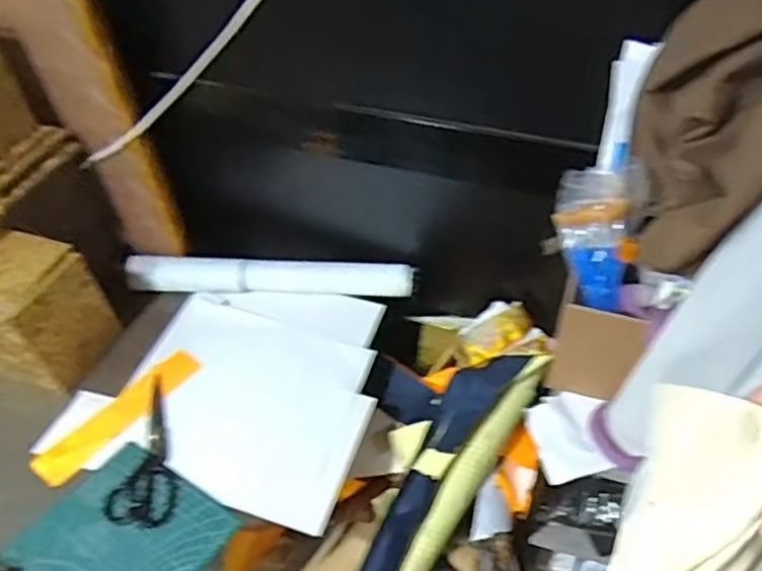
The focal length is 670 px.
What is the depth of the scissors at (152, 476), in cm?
90.0
